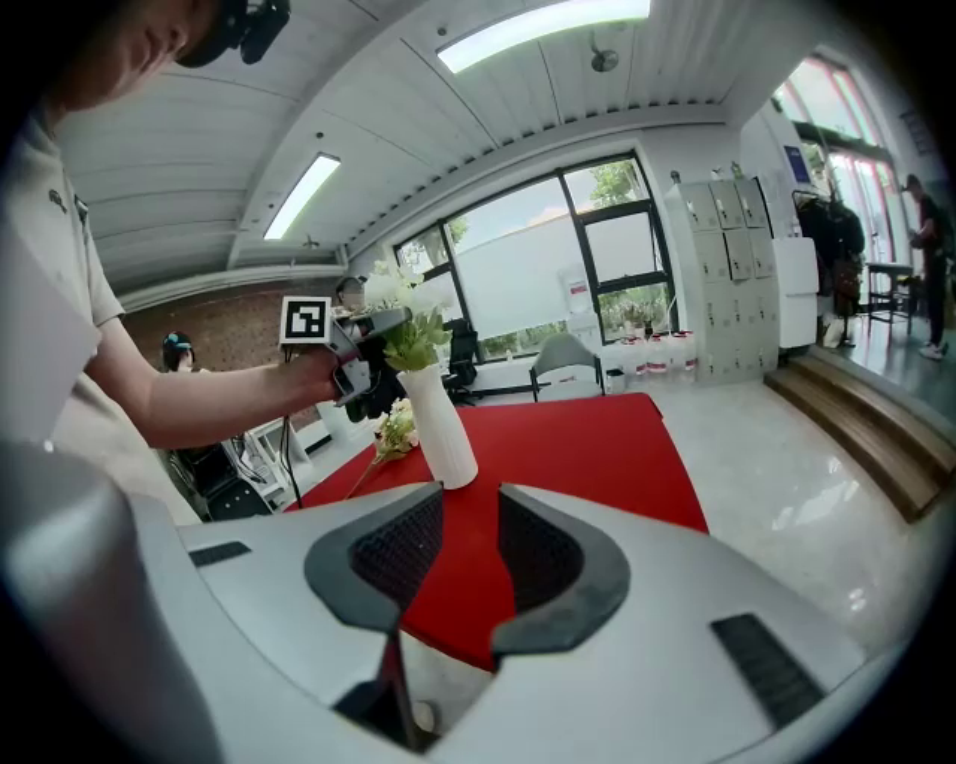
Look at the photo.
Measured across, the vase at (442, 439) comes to 77 mm.
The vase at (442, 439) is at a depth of 386 mm.
